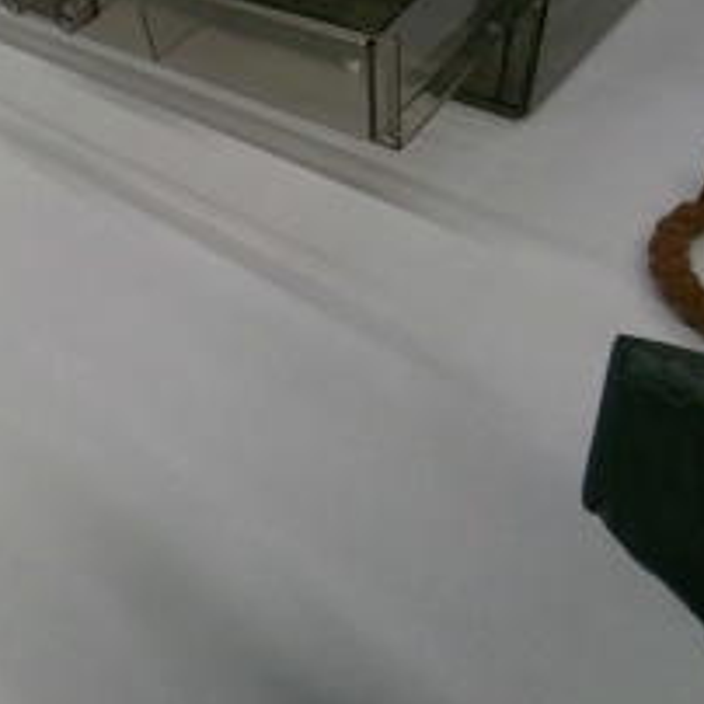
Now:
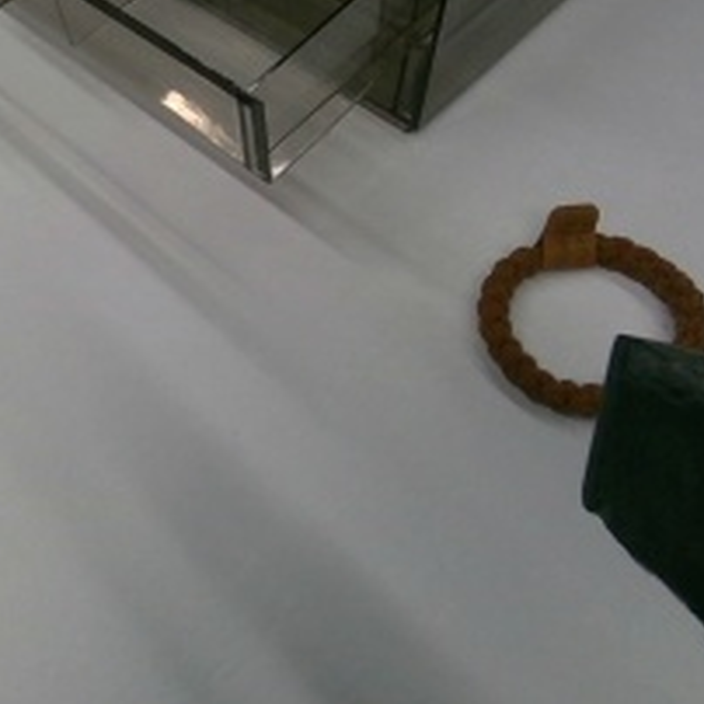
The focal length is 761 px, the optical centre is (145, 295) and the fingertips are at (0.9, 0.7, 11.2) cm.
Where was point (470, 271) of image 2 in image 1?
[628, 237]
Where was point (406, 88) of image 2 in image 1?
[511, 69]
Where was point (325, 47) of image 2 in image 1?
[430, 12]
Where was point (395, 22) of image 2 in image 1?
out of view
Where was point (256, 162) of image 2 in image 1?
[384, 124]
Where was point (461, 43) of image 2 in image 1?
[568, 12]
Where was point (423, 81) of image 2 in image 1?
[534, 54]
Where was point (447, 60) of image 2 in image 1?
[557, 30]
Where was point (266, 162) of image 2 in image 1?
[398, 124]
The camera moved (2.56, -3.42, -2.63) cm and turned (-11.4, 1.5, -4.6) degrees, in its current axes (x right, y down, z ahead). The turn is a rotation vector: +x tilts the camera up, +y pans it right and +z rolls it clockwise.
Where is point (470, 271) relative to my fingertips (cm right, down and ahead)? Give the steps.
Match in image 1: (628, 237)
Lens distortion: small
Without the rotation = (628, 237) rotated by (11.4, -1.5, 4.6) degrees = (624, 122)
Parallax in x = 624 - 470 = 154 px
Pixels from centre = 624 - 145 = 479 px
Depth = (focal length * move right - pixels from centre * move ahead) / parallax = (761 * 2.56 - 479 * (-2.63)) / 154 = (1948.16 - (-1259.77)) / 154 = 3207.93 / 154 = 20.8 cm
Right of the camera = (x - centre x) * depth / focal length = (470 - 145) * 20.8 / 761 = 8.9 cm
Down from the camera = (y - centre y) * depth / focal length = (271 - 295) * 20.8 / 761 = -0.7 cm
Offset = (right, down, depth) - fingertips = (8.9, -0.7, 20.8) - (0.9, 0.7, 11.2) = (8.0, -1.4, 9.6) cm
If I closed now, would that point be between the fingertips? no
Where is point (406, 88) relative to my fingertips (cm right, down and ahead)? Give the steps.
Match in image 1: (511, 69)
Lens distortion: small
Without the rotation = (511, 69) rotated by (11.4, -1.5, 4.6) degrees = (539, -71)
Parallax in y = -71 - 88 = -159 px
Pixels from centre = -71 - 295 = -366 px
Depth = (focal length * move down - pixels from centre * move ahead) / parallax = (761 * (-3.42) - (-366) * (-2.63)) / (-159) = (-2602.62 - 962.58) / (-159) = -3565.2 / (-159) = 22.4 cm
Right of the camera = (x - centre x) * depth / focal length = (406 - 145) * 22.4 / 761 = 7.7 cm
Down from the camera = (y - centre y) * depth / focal length = (88 - 295) * 22.4 / 761 = -6.1 cm
Offset = (right, down, depth) - fingertips = (7.7, -6.1, 22.4) - (0.9, 0.7, 11.2) = (6.8, -6.8, 11.2) cm
If I closed now, would that point be between the fingertips? no
